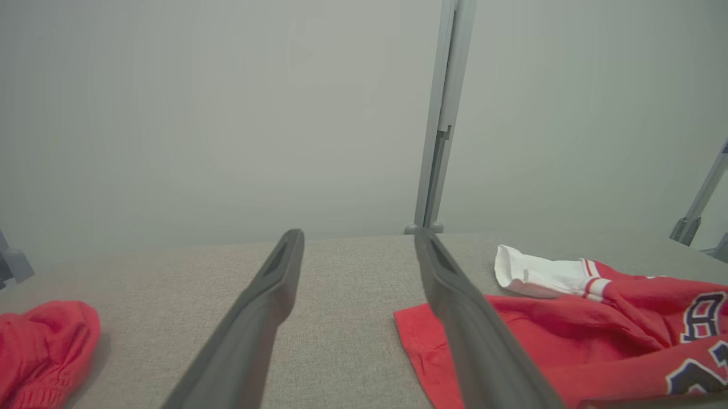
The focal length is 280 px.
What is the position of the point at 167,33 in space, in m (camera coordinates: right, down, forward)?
(-0.348, -0.322, 0.476)

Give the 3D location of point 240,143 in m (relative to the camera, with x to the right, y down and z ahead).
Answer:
(-0.258, -0.149, 0.580)

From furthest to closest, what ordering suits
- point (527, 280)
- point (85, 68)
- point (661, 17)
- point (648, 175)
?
point (648, 175) > point (661, 17) > point (85, 68) > point (527, 280)

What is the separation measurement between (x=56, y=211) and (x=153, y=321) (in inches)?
21.67

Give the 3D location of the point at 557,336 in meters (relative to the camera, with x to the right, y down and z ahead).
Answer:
(0.154, 0.098, 0.217)

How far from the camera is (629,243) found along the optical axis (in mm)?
457

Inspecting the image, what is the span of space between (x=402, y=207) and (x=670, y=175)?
2.848 ft

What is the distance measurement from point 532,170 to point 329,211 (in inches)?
21.69

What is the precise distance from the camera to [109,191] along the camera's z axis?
561 millimetres

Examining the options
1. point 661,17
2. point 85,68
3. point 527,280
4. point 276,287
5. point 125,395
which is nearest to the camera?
point 276,287

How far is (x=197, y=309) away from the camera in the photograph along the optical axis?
0.882 ft

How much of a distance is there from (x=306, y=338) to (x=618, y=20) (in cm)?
92.8

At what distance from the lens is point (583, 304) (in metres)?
0.21

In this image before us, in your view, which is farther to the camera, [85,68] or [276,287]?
[85,68]

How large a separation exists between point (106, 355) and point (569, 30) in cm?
94.6

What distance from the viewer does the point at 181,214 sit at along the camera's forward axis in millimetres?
612

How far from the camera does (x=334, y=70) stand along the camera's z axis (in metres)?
0.56

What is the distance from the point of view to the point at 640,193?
32.77 inches

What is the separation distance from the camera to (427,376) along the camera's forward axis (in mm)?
208

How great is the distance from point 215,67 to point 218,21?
0.08m

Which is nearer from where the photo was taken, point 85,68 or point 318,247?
point 318,247

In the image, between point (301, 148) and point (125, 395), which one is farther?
point (301, 148)

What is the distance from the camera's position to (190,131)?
1.803 feet
